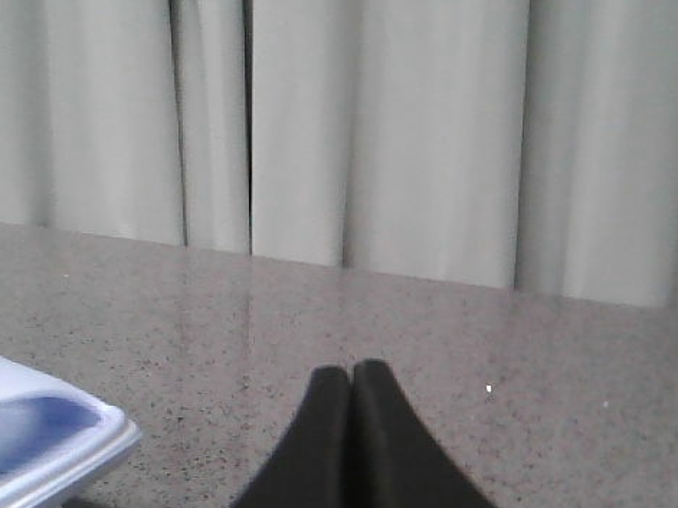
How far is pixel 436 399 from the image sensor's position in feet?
1.492

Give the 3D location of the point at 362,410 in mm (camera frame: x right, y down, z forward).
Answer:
(3, 21, 96)

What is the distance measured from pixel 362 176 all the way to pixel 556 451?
363 mm

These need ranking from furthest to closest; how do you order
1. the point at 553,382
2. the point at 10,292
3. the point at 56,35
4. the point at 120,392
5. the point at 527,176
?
the point at 56,35, the point at 527,176, the point at 10,292, the point at 553,382, the point at 120,392

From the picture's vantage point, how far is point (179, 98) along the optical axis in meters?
0.717

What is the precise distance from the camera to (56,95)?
76.6 cm

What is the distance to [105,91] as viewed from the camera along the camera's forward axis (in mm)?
729

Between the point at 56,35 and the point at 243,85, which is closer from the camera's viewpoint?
the point at 243,85

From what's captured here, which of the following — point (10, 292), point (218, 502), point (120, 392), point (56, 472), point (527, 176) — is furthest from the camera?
point (527, 176)

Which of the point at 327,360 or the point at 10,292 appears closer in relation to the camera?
the point at 327,360

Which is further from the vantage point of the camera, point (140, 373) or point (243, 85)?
point (243, 85)

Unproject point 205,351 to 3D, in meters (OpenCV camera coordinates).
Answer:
(-0.095, 0.069, 0.507)

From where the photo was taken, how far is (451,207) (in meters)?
0.654

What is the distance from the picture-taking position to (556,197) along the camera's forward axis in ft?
2.104

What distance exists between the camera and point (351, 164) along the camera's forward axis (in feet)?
2.278

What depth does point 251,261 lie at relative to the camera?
0.703 metres

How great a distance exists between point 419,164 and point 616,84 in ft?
0.612

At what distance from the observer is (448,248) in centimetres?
66.5

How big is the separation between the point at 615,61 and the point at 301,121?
28.3 cm

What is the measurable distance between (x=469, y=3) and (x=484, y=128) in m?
0.109

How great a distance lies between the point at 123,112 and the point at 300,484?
70.1 cm

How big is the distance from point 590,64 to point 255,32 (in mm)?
304

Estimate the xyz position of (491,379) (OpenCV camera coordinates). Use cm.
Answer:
(10.4, 8.5, 48.4)
